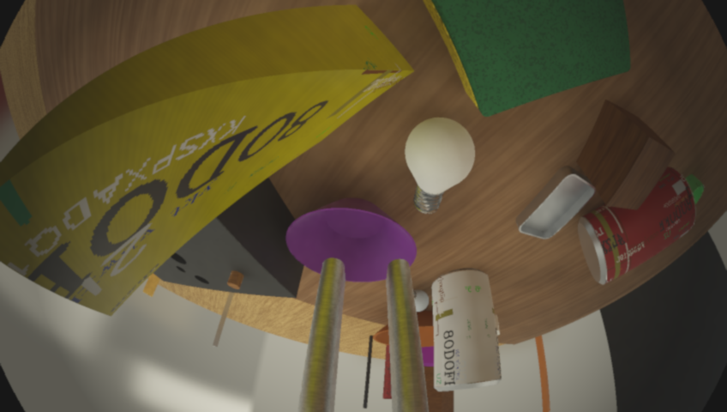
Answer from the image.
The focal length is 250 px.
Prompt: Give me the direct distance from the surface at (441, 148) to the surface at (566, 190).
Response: ~5.2 in

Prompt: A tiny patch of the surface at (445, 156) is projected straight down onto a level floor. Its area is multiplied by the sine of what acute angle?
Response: ~61°

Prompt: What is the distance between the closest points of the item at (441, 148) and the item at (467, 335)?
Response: ~4.7 in

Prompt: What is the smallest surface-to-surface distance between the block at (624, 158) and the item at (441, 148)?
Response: ~3.7 in

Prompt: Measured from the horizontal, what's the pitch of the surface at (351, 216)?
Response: ~0°

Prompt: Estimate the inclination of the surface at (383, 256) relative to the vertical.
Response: ~37°

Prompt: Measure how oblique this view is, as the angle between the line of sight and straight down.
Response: ~47°

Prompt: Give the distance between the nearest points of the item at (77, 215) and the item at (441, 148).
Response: ~0.9 in

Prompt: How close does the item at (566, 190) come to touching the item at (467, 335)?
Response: ~2.9 in

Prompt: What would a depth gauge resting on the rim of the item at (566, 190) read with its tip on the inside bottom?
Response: ~0.3 in

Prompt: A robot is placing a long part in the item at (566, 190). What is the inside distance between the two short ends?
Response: ~2.5 in

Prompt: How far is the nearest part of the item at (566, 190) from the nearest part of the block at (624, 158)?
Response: ~0.2 in

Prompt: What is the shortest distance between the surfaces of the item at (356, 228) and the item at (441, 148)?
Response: ~0.5 in

